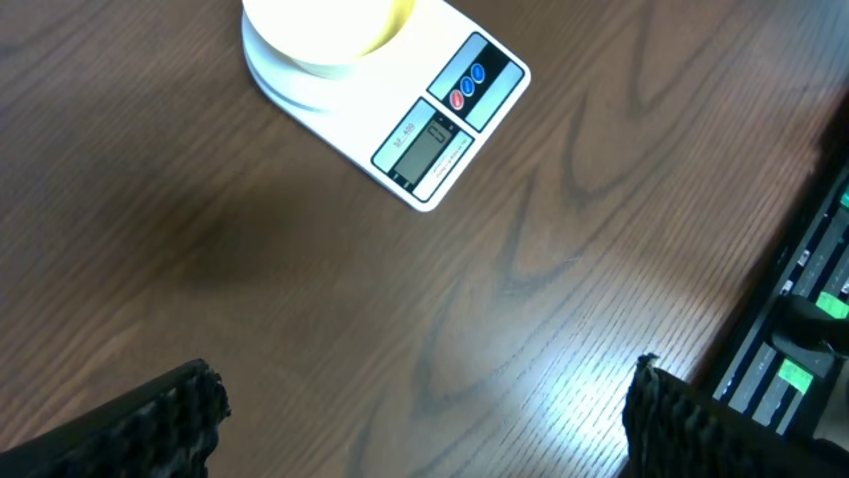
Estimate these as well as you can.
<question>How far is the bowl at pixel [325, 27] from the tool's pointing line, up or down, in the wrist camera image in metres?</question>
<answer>Up: 0.074 m.</answer>
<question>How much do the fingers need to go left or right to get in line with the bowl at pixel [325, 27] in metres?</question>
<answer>Left: 0.076 m.</answer>
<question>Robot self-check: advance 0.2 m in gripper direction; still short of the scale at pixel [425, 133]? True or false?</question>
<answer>True.</answer>
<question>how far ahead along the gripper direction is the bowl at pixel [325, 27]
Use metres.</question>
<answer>0.282 m.</answer>
